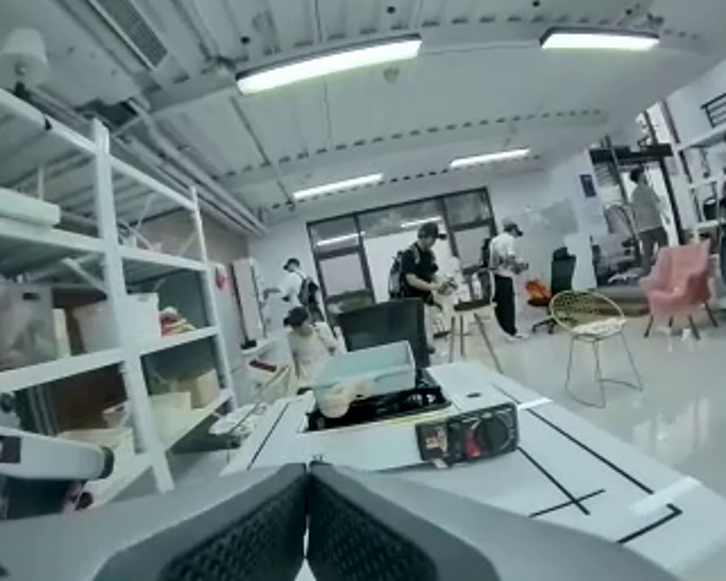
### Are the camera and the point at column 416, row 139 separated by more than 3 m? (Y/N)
Y

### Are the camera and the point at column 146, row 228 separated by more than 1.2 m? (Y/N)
Y

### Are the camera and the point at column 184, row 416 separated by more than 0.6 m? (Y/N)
Y

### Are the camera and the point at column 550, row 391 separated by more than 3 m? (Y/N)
N

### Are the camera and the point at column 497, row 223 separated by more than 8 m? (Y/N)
N

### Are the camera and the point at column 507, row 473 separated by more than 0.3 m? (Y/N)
Y

